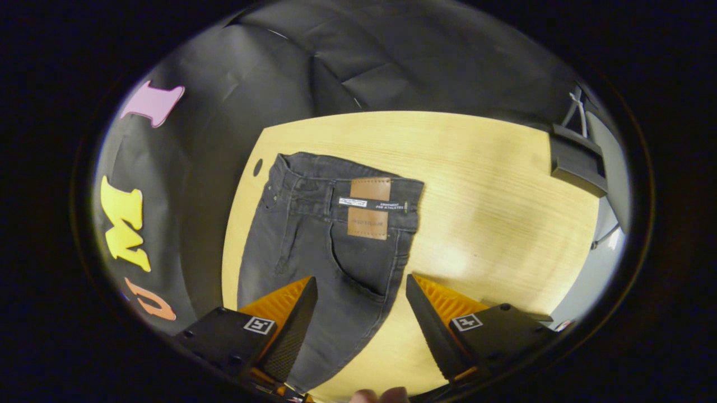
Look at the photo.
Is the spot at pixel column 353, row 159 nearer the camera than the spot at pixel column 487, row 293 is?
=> No
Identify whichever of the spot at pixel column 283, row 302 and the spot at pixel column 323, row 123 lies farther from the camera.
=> spot at pixel column 323, row 123
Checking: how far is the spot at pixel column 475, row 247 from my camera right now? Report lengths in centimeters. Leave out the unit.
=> 11.6
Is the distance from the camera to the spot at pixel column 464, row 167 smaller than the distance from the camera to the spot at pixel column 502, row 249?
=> No
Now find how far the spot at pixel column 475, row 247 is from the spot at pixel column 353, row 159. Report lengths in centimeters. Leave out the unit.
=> 17.0
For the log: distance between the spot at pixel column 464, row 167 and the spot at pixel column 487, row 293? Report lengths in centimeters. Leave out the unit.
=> 12.3
